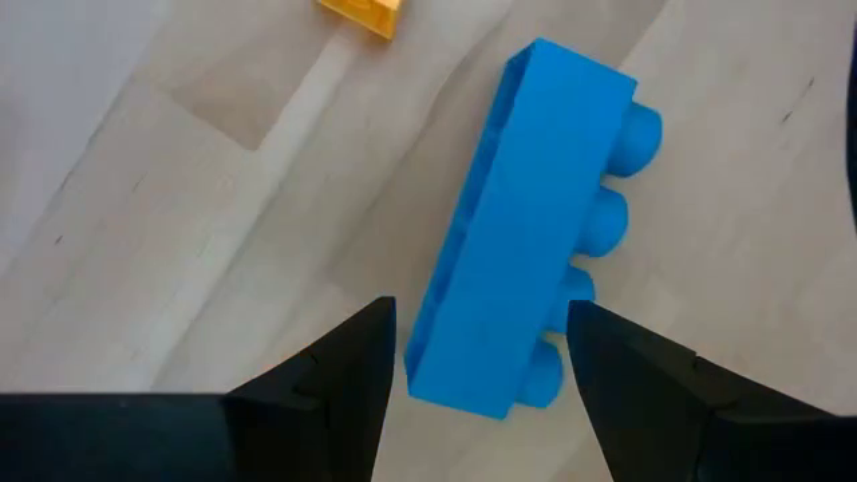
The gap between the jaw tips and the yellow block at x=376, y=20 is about 11 cm.
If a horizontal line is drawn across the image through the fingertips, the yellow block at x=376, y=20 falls above it.
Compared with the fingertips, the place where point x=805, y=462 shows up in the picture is lower.
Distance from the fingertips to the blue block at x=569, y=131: 8 cm.
